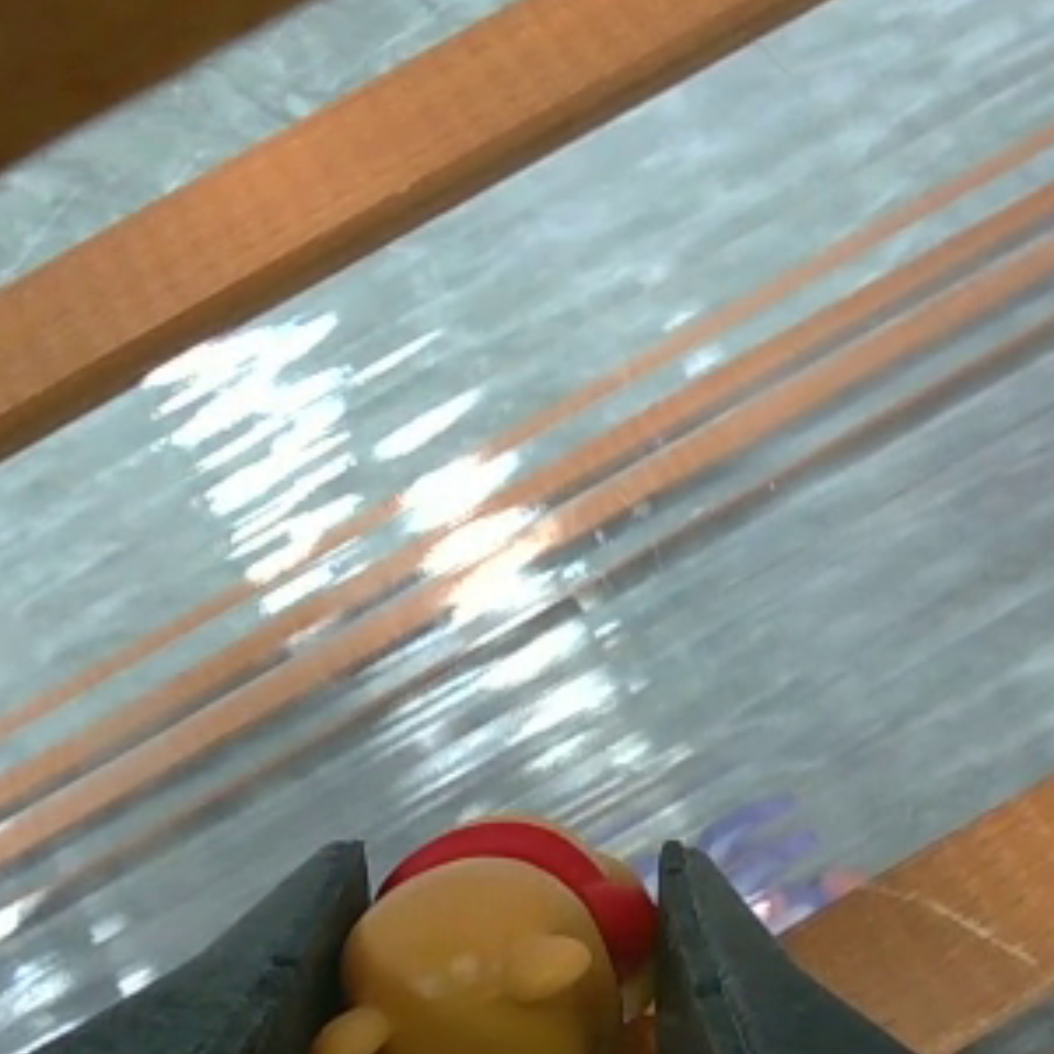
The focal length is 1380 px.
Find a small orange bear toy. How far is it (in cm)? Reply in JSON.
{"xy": [505, 947], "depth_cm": 12.6}
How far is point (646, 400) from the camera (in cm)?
34.0
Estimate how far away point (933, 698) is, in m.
0.313
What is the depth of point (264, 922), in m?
0.117
